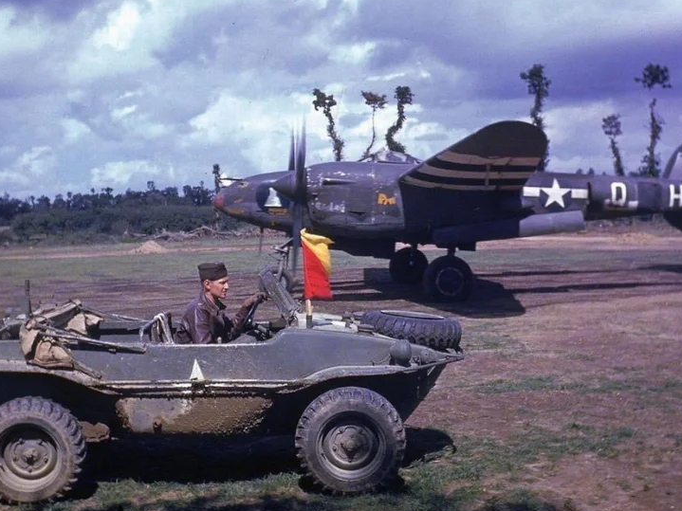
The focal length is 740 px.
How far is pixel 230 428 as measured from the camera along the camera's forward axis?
18.4 feet

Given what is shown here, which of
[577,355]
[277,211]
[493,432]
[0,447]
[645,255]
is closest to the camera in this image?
[0,447]

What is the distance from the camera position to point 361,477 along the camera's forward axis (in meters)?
5.42

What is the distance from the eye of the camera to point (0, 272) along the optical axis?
85.2 feet

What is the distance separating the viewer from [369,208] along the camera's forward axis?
15309 millimetres

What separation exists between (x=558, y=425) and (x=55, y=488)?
4.64m

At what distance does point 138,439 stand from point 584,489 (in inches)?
149

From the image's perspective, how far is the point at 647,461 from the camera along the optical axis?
634cm

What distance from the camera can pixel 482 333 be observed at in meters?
12.3

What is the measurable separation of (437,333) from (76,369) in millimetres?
2814

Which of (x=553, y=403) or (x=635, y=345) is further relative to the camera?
(x=635, y=345)

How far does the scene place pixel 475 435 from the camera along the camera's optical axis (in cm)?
703

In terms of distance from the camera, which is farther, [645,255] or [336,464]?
[645,255]

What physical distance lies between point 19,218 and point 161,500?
55917mm

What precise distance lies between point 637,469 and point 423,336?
2.02 metres

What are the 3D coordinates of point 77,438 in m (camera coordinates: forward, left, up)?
(5.25, 1.89, -1.31)

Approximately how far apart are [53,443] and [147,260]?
24858 millimetres

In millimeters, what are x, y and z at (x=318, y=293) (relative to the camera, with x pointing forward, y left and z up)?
(6358, 197, -324)

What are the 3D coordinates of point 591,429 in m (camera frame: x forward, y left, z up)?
(7.18, -2.36, -1.64)

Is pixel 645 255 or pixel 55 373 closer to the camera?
pixel 55 373

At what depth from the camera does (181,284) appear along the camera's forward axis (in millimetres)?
19668

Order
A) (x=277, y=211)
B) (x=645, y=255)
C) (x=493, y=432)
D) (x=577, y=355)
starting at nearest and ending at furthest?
(x=493, y=432), (x=577, y=355), (x=277, y=211), (x=645, y=255)

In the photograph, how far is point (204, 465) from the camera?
6.33 metres
